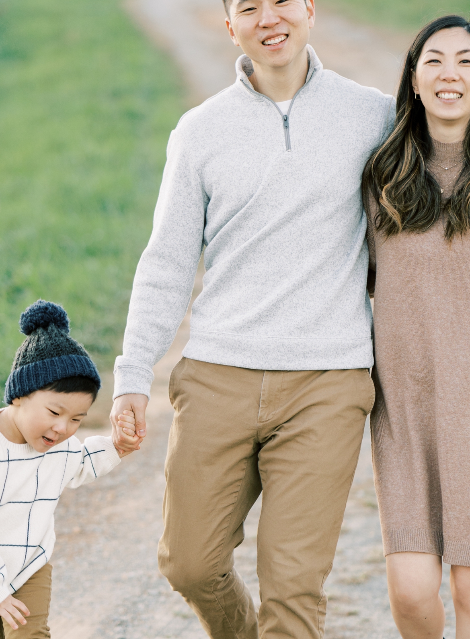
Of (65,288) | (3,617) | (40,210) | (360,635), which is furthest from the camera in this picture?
(40,210)

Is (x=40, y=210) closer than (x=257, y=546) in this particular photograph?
No

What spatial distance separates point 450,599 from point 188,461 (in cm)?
177

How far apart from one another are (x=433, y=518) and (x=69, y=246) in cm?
684

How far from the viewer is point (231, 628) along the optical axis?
316 cm

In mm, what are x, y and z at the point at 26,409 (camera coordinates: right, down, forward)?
(-531, 229, 2776)

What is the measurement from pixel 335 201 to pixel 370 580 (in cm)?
203

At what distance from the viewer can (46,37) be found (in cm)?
2222

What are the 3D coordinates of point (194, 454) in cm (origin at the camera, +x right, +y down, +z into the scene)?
(-11, 37, 295)

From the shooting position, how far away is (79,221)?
10051mm

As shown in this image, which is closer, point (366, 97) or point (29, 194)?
point (366, 97)

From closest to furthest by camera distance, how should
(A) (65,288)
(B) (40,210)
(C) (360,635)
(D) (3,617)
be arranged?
(D) (3,617) < (C) (360,635) < (A) (65,288) < (B) (40,210)

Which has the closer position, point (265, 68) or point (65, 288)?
point (265, 68)

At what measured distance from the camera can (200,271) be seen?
9.02 metres

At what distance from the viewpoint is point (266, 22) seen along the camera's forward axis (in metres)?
2.97

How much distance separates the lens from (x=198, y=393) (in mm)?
2954

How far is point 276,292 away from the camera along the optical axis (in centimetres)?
288

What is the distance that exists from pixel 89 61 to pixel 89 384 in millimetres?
16669

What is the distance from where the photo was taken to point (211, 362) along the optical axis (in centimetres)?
295

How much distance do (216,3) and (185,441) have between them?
24.1 metres

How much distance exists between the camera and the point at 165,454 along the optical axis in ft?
19.4

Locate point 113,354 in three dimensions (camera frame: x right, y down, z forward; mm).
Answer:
(-784, 225, 7060)

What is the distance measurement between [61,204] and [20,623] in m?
8.35
